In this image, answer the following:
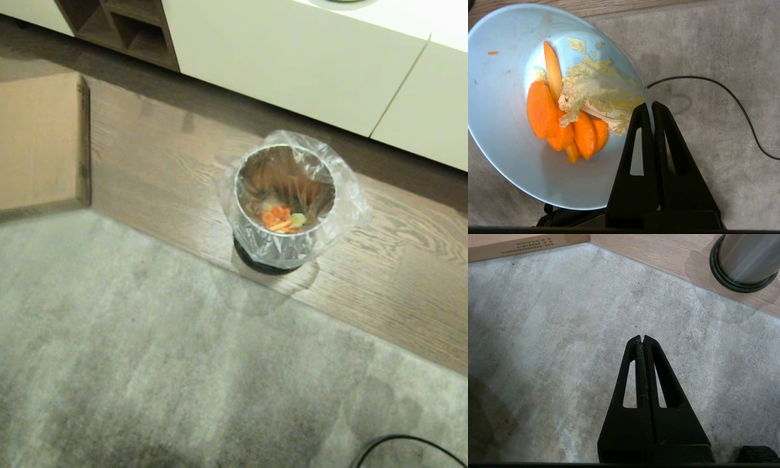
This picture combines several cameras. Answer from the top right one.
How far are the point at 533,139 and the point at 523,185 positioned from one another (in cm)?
3.5

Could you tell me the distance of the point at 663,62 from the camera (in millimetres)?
549

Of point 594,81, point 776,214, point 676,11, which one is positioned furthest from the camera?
point 776,214

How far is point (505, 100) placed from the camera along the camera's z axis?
0.144 metres

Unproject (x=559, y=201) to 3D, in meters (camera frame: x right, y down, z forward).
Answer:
(-0.043, 0.056, 0.140)

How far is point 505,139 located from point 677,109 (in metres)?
0.531

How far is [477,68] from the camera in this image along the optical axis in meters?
0.120

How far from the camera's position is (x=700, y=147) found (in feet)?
2.237

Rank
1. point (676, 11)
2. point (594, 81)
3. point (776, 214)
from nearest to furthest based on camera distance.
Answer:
point (594, 81), point (676, 11), point (776, 214)

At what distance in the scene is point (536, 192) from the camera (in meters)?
0.140

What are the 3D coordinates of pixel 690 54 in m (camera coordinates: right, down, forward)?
(0.174, -0.163, 0.539)

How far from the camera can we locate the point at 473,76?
4.77 inches

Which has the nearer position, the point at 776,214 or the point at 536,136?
the point at 536,136

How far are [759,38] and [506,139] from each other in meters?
0.609

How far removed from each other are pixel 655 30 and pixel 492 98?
45.7cm

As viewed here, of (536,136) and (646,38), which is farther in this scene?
(646,38)

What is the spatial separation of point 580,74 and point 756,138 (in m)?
0.711

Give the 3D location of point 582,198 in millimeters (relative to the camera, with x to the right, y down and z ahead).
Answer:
(-28, 55, 142)

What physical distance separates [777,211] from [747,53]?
726 mm

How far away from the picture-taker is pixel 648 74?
0.566m

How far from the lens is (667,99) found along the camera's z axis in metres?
0.600

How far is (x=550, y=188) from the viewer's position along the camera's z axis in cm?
14.5

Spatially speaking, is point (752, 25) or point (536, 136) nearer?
point (536, 136)
